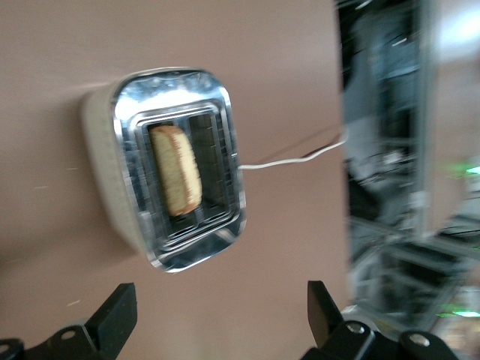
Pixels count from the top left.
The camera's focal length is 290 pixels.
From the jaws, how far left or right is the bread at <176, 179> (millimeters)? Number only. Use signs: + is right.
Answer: -60
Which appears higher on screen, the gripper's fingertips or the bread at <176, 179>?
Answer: the bread at <176, 179>
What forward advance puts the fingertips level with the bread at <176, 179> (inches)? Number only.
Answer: 6.4
